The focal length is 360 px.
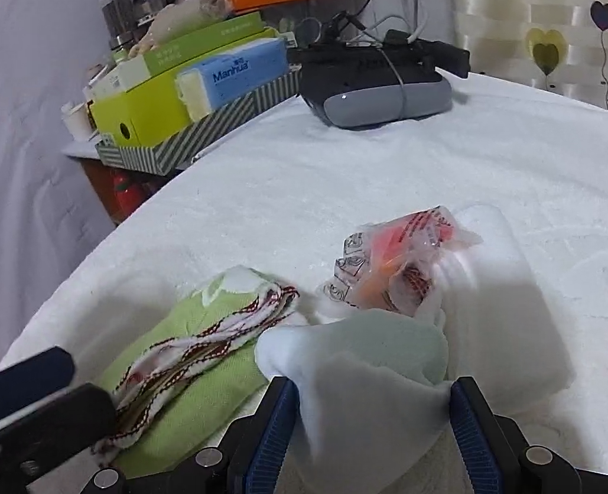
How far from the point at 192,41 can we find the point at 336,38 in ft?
0.750

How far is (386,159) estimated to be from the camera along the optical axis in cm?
26.8

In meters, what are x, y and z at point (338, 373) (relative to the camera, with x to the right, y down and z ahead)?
(0.009, 0.037, 0.102)

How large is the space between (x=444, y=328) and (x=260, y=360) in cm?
7.0

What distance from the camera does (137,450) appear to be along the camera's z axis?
11.2cm

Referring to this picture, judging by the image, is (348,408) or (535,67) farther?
(535,67)

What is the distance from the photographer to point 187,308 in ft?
0.507

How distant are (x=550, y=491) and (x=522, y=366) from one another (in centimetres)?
6.7

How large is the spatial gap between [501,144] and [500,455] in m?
0.260

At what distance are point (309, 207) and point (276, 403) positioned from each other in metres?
0.161

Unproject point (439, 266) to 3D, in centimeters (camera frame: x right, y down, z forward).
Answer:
(5.4, 0.7, 13.9)

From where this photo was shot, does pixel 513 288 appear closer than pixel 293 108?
Yes

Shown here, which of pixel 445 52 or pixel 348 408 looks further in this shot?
pixel 445 52

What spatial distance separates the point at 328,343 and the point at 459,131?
0.249 meters

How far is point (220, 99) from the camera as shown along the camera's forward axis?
402 mm

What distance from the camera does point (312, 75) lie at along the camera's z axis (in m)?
0.318

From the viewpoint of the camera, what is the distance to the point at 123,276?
240 millimetres

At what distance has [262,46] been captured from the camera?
421mm

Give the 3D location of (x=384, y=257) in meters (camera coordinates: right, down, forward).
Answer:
(0.033, 0.004, 0.148)

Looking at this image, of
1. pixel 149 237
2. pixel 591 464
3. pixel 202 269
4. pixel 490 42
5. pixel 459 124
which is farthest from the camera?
pixel 490 42

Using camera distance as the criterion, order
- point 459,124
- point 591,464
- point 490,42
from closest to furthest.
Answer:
point 591,464, point 459,124, point 490,42

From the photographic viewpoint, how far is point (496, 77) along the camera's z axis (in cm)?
43.6

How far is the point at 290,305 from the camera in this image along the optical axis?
5.83 inches
